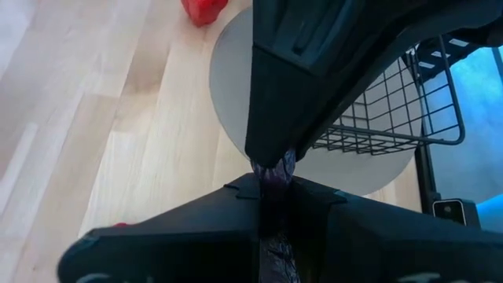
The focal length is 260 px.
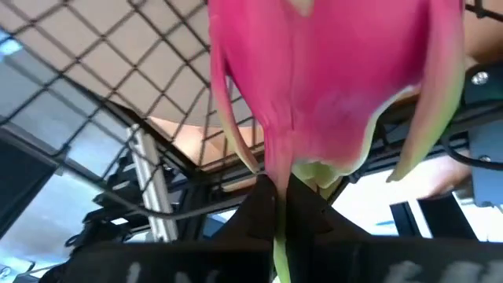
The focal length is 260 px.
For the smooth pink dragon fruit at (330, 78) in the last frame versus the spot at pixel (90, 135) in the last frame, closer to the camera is the smooth pink dragon fruit at (330, 78) in the last frame.
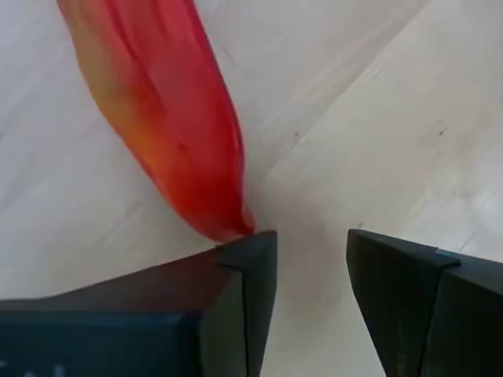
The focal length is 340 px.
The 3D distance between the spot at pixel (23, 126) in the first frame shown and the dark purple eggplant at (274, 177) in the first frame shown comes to 0.359 m.
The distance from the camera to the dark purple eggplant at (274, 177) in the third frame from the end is 0.099 m.
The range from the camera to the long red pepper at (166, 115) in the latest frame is 0.086 m.
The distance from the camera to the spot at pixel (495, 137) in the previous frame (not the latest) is 0.220 m.
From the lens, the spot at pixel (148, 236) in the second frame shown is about 0.451 m away.
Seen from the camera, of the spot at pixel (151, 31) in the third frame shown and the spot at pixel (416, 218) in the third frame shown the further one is the spot at pixel (416, 218) in the third frame shown.
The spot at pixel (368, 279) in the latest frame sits 0.087 m from the camera.
